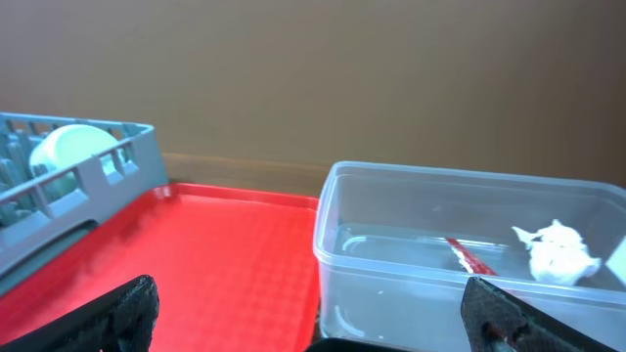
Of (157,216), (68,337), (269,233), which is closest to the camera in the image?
(68,337)

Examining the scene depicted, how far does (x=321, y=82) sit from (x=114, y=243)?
0.40 metres

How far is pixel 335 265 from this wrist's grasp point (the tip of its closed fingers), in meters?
0.14

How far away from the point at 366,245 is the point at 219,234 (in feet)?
0.63

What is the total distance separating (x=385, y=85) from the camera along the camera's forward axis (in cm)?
54.9

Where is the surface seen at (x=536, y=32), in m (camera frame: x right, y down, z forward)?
(0.343, -0.216, 0.476)

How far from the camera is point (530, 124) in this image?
0.54 metres

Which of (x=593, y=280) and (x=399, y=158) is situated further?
(x=399, y=158)

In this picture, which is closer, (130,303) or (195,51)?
(130,303)

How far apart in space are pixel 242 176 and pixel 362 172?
27.2cm

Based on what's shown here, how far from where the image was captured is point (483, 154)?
571mm

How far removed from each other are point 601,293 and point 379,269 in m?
0.14

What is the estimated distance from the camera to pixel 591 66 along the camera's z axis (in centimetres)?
48.2

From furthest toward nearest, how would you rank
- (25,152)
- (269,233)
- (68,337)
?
(25,152)
(269,233)
(68,337)

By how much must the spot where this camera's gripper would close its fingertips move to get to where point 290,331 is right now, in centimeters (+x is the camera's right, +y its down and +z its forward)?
(-1.7, 10.9, 19.4)

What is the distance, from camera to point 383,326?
26.3cm

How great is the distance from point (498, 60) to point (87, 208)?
2.066 feet

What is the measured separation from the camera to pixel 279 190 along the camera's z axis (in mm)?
536

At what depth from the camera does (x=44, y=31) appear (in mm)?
619

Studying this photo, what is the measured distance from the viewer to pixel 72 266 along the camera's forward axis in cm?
36.0

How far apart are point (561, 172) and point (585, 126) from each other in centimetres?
8.6

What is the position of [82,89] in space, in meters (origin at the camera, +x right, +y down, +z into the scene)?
(-0.478, -0.180, 0.662)

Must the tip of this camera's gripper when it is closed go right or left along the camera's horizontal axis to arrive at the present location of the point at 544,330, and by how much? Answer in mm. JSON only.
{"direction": "right", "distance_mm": 48}

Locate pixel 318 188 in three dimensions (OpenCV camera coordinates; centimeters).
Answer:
(1.4, 2.2, 54.5)

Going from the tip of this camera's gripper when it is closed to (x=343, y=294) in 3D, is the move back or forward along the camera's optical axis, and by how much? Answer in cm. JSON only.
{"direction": "forward", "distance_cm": 15.5}

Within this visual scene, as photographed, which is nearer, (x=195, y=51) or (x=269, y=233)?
(x=269, y=233)

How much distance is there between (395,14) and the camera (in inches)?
19.66
